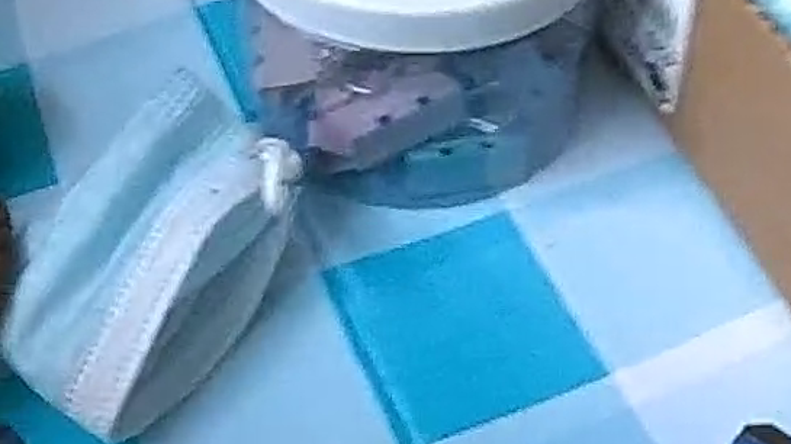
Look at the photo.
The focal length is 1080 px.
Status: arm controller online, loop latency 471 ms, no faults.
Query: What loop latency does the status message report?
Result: 471 ms
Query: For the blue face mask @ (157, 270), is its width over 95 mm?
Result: nope
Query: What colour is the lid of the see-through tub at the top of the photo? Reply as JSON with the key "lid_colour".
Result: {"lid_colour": "white"}
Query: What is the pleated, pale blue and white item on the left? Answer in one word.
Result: Mask
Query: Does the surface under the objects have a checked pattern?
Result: Yes, the surface has a checked pattern in blue and white.
